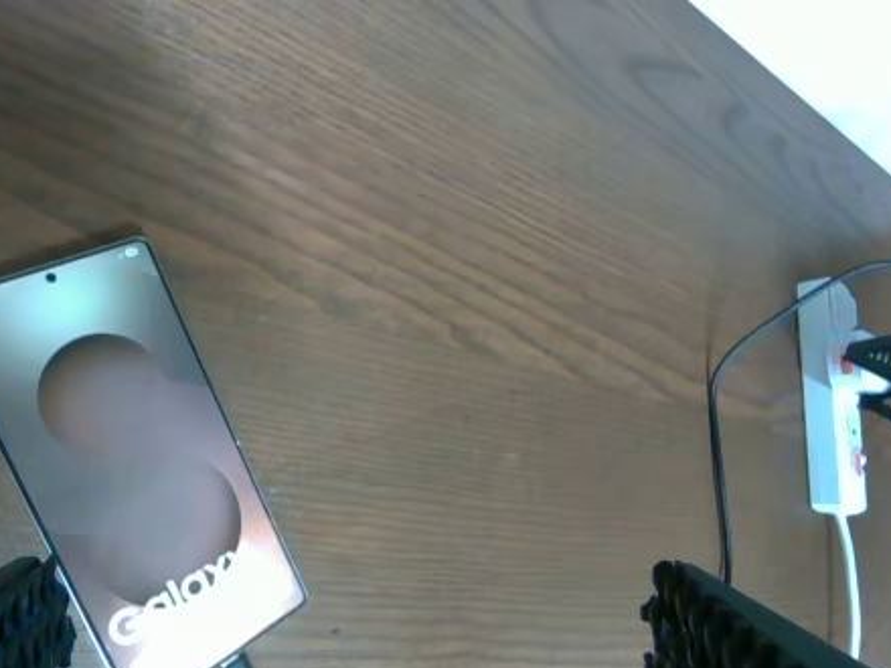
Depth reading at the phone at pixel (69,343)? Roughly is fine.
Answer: 9 in.
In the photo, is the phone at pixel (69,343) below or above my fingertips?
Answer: Above.
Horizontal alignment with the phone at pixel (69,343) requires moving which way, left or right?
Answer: Left.
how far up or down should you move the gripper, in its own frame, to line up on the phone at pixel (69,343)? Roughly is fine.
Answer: Down: 1 in.
